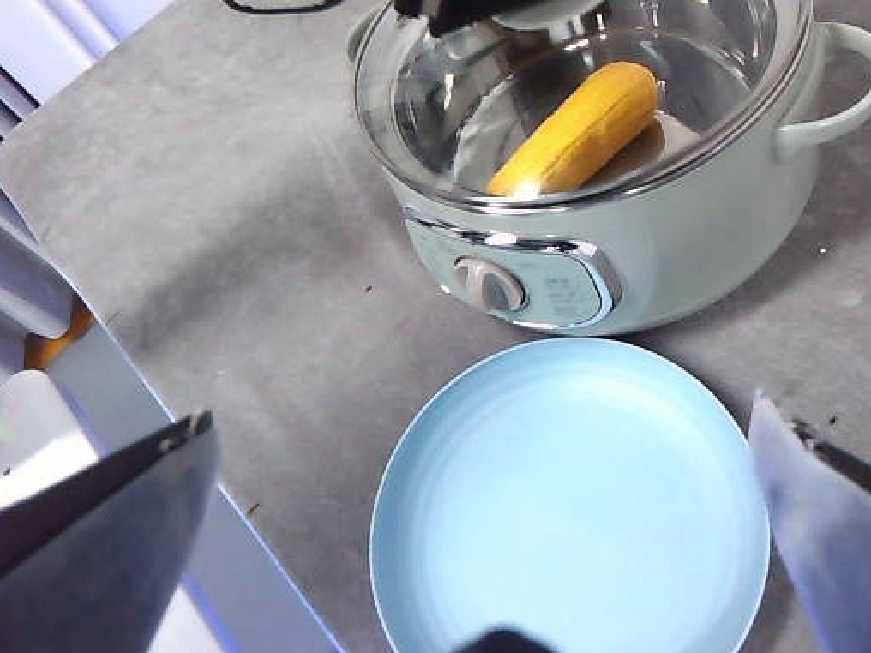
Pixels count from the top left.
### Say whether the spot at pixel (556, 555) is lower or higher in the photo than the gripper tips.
In the photo, the spot at pixel (556, 555) appears lower than the gripper tips.

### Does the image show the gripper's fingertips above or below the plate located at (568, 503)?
In the image, the gripper's fingertips are above the plate located at (568, 503).

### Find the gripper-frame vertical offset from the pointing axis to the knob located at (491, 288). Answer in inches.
Go 2.9in down.

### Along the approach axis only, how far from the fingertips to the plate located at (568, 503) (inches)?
Around 8.7in forward.

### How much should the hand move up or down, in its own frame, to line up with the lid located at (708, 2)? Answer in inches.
Move 2.4in up.

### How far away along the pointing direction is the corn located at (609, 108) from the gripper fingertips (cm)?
It's 33.2cm.

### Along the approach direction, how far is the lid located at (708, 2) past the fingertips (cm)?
35.9cm ahead.

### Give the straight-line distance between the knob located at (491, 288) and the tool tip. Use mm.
approx 260mm

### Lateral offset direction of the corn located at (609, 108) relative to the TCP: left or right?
The corn located at (609, 108)? right.

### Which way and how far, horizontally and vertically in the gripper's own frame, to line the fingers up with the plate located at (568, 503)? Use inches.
You'd move 1.6in right and 7.2in down.

